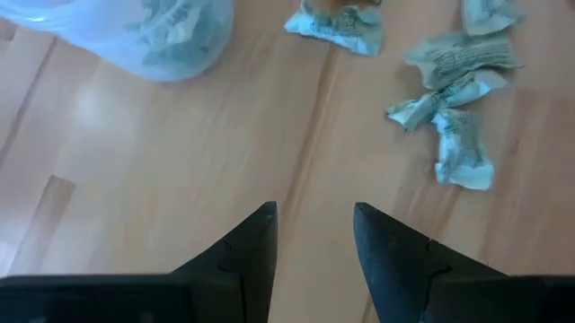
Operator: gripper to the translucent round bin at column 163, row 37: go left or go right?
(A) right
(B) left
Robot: B
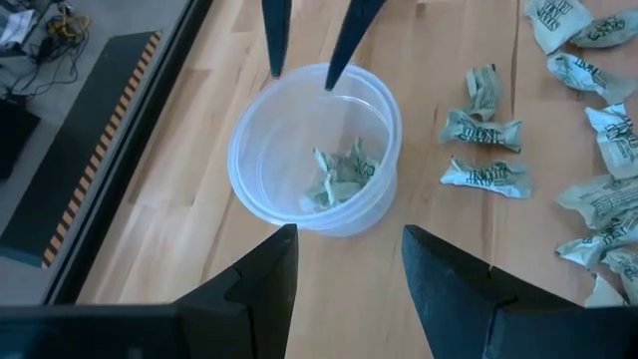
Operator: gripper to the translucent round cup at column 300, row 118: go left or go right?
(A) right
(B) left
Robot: B
